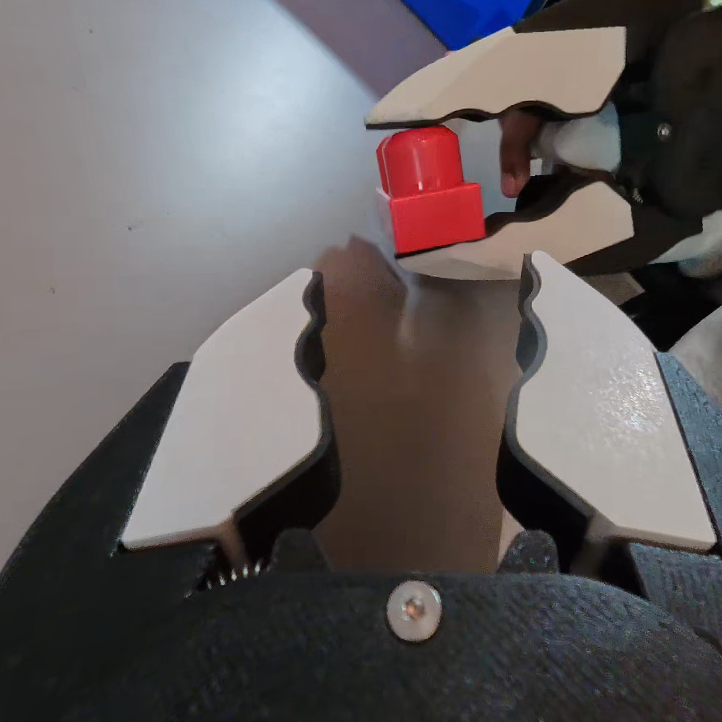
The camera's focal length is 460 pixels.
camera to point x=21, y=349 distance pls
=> 5.0 inches or so.
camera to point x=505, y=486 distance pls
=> 3.0 inches or so.
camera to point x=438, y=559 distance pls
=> 6.7 inches or so.
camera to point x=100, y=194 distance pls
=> 5.9 inches or so.
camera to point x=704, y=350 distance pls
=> 10.5 inches or so.
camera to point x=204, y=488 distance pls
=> 2.9 inches or so.
